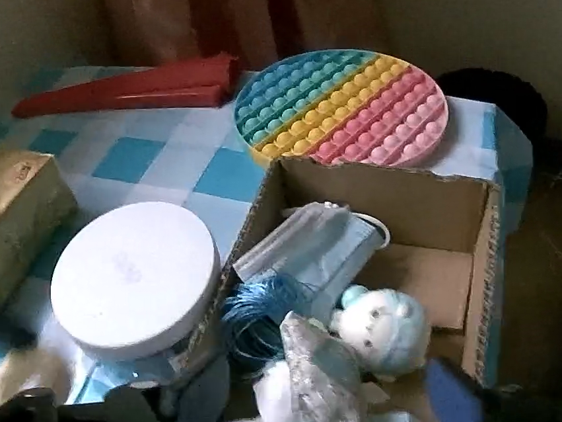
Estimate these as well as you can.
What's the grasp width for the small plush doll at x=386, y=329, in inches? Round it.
2 in

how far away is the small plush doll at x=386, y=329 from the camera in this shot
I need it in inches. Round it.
9 in

